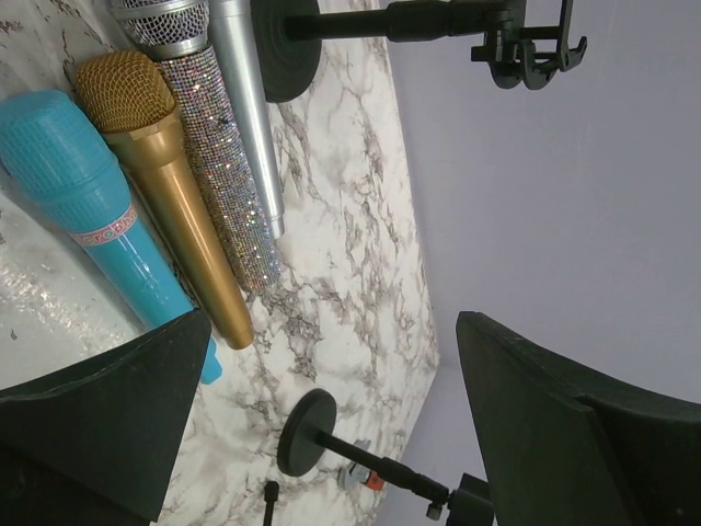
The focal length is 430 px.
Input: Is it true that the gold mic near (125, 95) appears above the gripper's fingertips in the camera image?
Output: Yes
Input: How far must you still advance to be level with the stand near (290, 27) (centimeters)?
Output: 27.1 centimeters
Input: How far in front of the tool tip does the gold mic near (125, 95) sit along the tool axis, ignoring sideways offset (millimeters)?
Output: 121 millimeters
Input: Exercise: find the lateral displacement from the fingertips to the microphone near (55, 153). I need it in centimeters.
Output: 12.8 centimeters to the left
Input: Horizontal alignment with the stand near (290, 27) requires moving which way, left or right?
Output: Left
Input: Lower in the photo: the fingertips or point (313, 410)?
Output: Point (313, 410)
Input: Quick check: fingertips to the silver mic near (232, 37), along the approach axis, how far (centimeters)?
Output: 20.2 centimeters
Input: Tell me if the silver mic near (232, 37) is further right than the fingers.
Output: No
